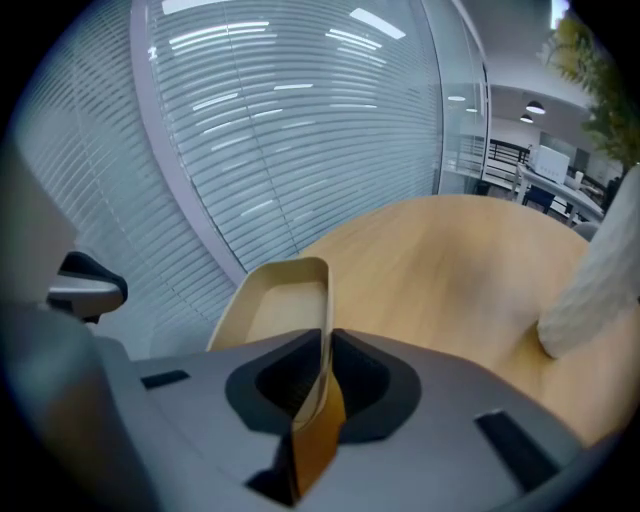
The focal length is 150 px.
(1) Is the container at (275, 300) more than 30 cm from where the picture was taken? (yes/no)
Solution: no
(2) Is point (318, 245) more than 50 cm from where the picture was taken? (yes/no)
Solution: no
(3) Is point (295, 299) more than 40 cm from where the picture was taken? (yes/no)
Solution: no
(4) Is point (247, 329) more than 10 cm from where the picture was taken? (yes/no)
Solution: yes
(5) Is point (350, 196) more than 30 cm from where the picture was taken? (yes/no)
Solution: yes
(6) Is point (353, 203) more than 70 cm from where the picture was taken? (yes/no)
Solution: no
